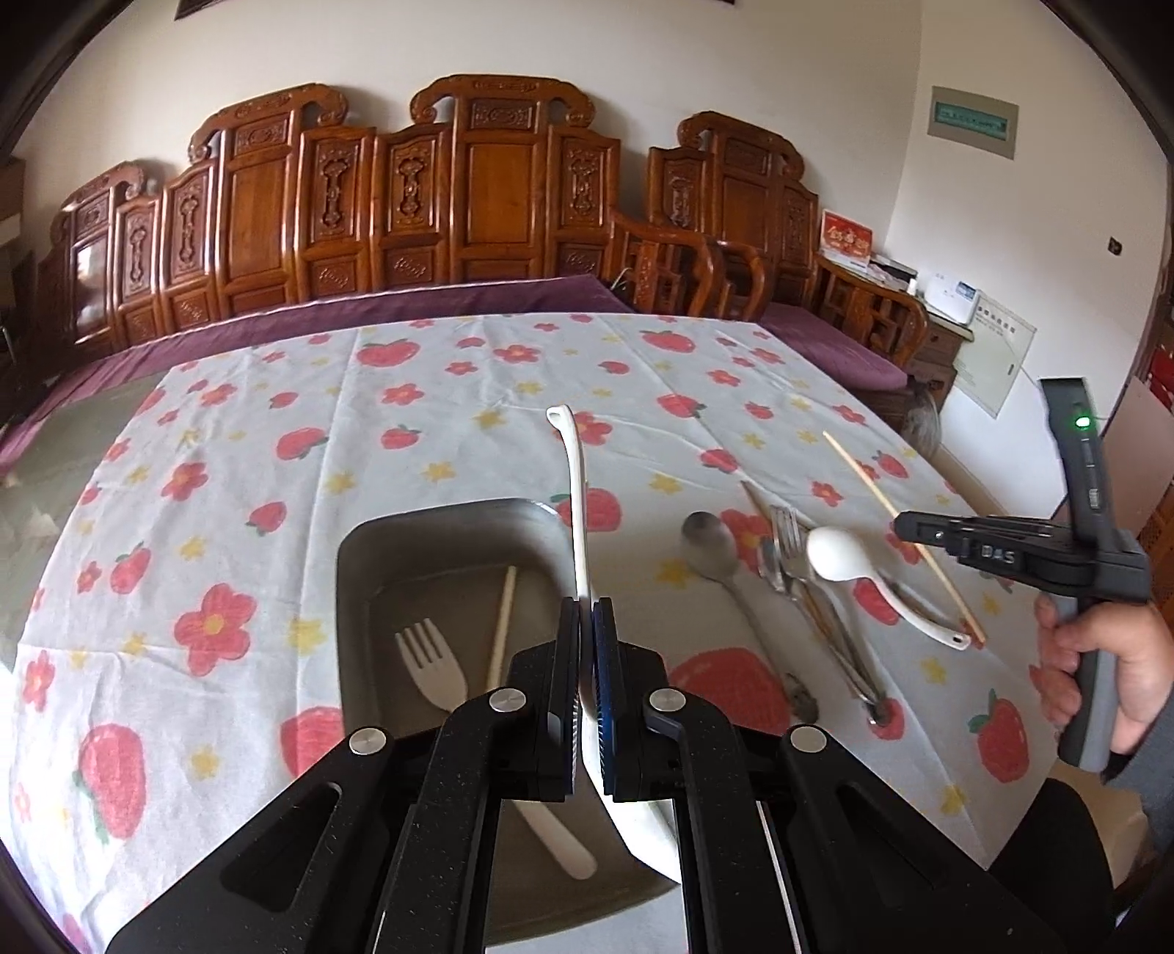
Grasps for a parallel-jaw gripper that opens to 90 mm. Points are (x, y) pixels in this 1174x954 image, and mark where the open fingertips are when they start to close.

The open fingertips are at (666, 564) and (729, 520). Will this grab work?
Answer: Yes

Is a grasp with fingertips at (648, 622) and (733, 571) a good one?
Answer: No

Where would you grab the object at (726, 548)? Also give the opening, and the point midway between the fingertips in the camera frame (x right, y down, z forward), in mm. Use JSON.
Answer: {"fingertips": [[666, 566], [734, 521]], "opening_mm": 78, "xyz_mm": [83, 31, 313]}

